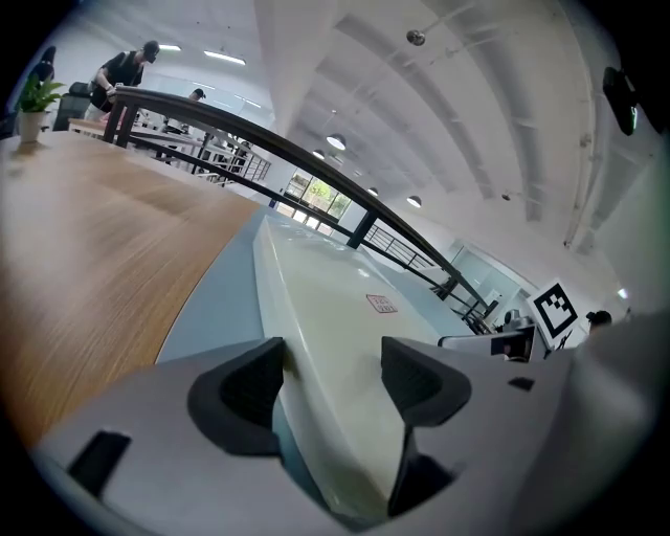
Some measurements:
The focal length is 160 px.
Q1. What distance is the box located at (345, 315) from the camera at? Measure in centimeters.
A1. 13 centimetres, roughly.

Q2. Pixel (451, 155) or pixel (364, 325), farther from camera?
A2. Pixel (451, 155) is the farther one.

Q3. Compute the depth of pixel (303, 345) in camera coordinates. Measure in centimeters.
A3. Roughly 9 centimetres.

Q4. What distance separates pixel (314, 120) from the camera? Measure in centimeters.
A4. It's 404 centimetres away.

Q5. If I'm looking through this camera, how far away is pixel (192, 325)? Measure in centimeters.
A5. It's 10 centimetres away.

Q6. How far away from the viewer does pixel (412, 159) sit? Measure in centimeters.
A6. 396 centimetres.

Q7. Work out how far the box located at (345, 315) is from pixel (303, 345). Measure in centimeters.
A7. It comes to 4 centimetres.

